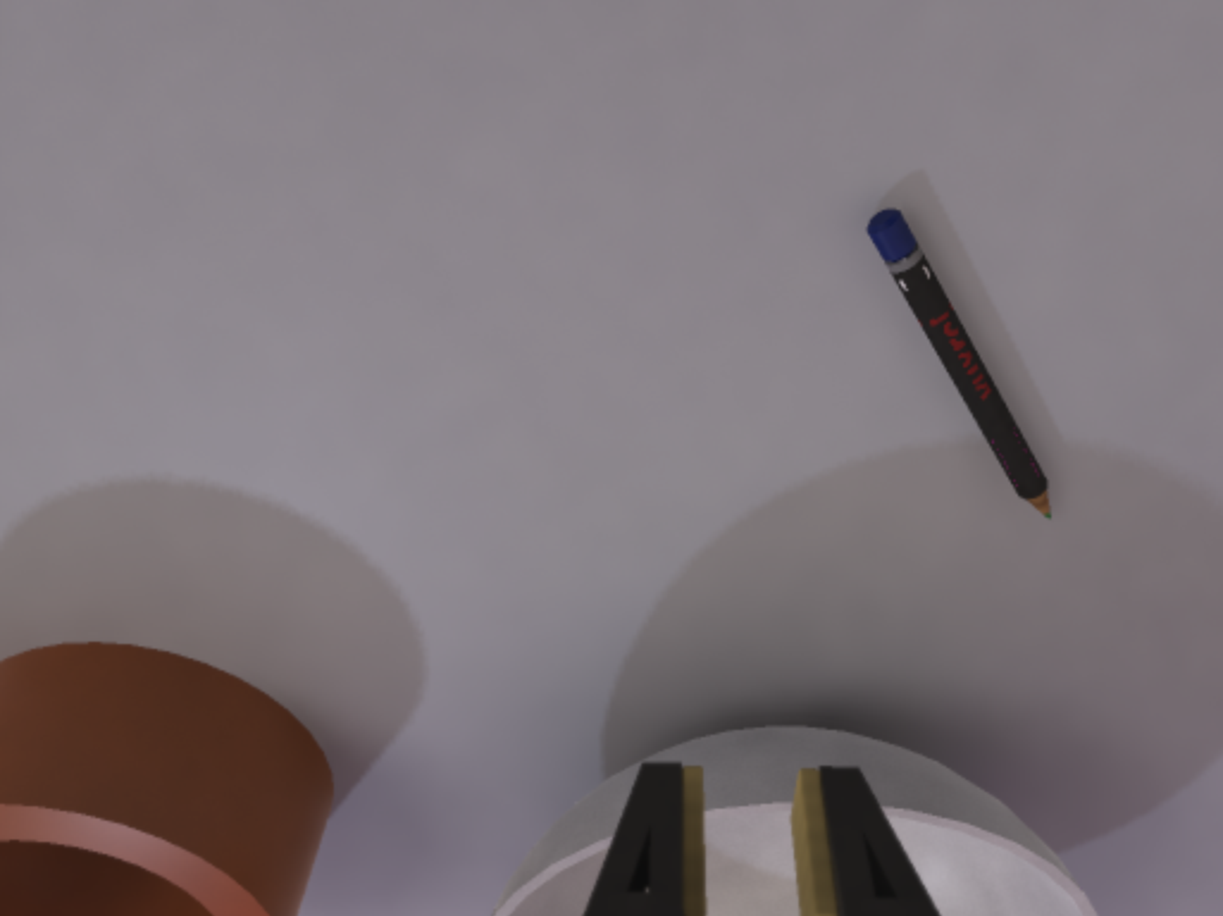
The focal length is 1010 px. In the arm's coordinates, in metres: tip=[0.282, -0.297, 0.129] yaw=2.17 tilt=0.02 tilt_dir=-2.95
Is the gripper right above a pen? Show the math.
Pen: at (957, 354)
Where the gripper would land: (708, 274)
Offset right in the image ~ 0.050 m
Offset up in the image ~ -0.012 m
Image right, in the arm's axes = (cos(yaw), sin(yaw)) = (cos(2.17), sin(2.17)) = (-0.564, 0.826)
Image up, in the arm's axes = (-sin(yaw), cos(yaw)) = (-0.826, -0.564)
Move = offset right * image right + offset up * image up = 0.050 * (-0.564, 0.826) + (-0.012) * (-0.826, -0.564) = (-0.018, 0.048) m
New position = tip + move = (0.282, -0.297) + (-0.018, 0.048) = (0.264, -0.249) m
Distance to move = sqrt((-0.018)**2 + 0.048**2) = 0.051 m
Lined up (within 0.02 m)? 0.051 >= 0.02, so no
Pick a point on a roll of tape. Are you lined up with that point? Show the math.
Roll of tape: at (163, 805)
Where the gripper would land: (708, 274)
Offset right in the image ~ -0.121 m
Offset up in the image ~ -0.116 m
Image right, in the arm's axes = (cos(yaw), sin(yaw)) = (cos(2.17), sin(2.17)) = (-0.564, 0.826)
Image up, in the arm's axes = (-sin(yaw), cos(yaw)) = (-0.826, -0.564)
Move = offset right * image right + offset up * image up = -0.121 * (-0.564, 0.826) + (-0.116) * (-0.826, -0.564) = (0.164, -0.035) m
New position = tip + move = (0.282, -0.297) + (0.164, -0.035) = (0.446, -0.332) m
Distance to move = sqrt(0.164**2 + (-0.035)**2) = 0.168 m
Lined up (within 0.02 m)? 0.168 >= 0.02, so no
